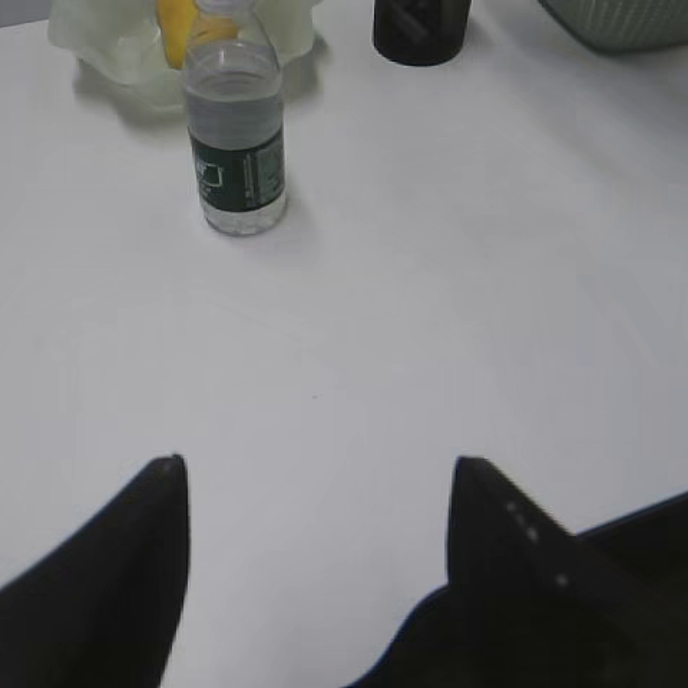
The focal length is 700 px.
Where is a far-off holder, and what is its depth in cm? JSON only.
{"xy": [419, 29], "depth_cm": 56.7}
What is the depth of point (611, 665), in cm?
6.4
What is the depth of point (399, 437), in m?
0.38
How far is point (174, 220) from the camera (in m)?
0.48
